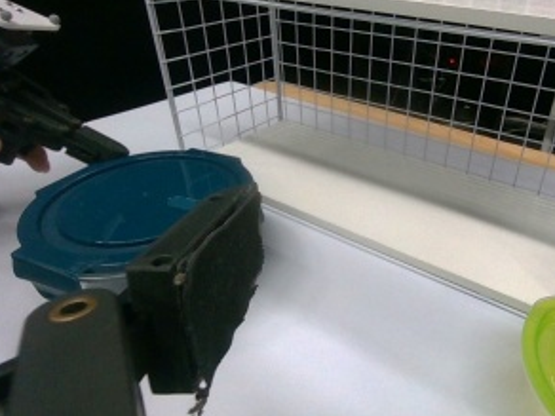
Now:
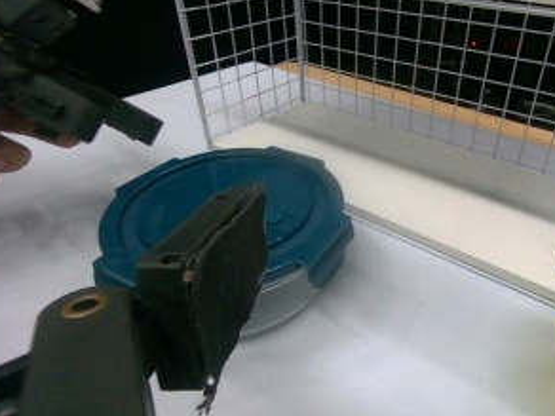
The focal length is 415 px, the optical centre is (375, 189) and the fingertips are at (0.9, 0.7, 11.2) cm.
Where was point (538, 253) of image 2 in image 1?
[510, 265]
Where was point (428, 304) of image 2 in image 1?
[396, 314]
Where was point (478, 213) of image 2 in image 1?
[449, 227]
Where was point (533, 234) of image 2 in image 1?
[504, 247]
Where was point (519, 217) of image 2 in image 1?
[491, 230]
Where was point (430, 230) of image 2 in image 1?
[401, 244]
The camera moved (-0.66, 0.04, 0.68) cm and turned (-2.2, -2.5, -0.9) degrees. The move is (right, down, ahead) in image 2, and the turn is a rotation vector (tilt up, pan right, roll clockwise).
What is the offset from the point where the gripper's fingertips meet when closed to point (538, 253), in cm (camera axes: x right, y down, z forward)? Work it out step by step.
In image 1: (510, 265)
Lens distortion: small, but the parallax is too slight for a reliable depth
Depth ≈ 31.3 cm
Right of the camera = (x - centre x) * depth / focal length = (538 - 375) * 31.3 / 415 = 12.3 cm
Down from the camera = (y - centre y) * depth / focal length = (253 - 189) * 31.3 / 415 = 4.8 cm
From the fingertips = (right, down, depth) - fingertips = (12.3, 4.8, 31.3) - (0.9, 0.7, 11.2) = (11.4, 4.1, 20.1) cm
Would closing now pinch that exact spot? no
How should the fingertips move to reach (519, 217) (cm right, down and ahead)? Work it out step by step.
In image 1: (491, 230)
Lens distortion: small
With the camera's turn undone = (491, 230) rotated by (2.2, 2.5, 0.9) degrees = (510, 216)
Parallax in x = 510 - 519 = -9 px, too small to triangulate
Depth ≈ 35.0 cm
Right of the camera = (x - centre x) * depth / focal length = (519 - 375) * 35.0 / 415 = 12.1 cm
Down from the camera = (y - centre y) * depth / focal length = (217 - 189) * 35.0 / 415 = 2.4 cm
From the fingertips = (right, down, depth) - fingertips = (12.1, 2.4, 35.0) - (0.9, 0.7, 11.2) = (11.2, 1.7, 23.8) cm
Would closing now pinch that exact spot? no
